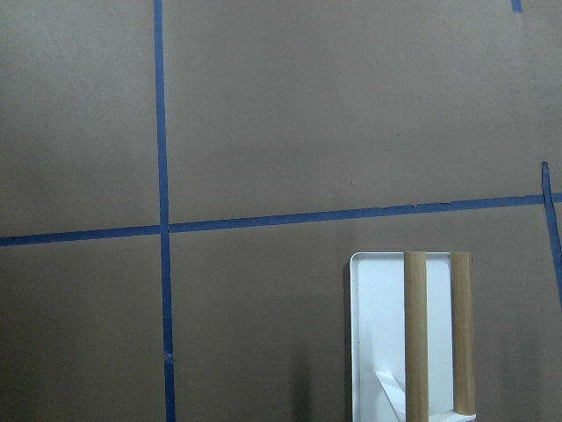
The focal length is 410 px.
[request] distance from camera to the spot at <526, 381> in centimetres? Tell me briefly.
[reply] The spot at <526, 381> sits about 39.2 cm away.
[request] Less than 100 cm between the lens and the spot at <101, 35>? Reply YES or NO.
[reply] YES
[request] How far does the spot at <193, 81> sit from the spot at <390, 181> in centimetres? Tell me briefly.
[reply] About 24.6 cm.
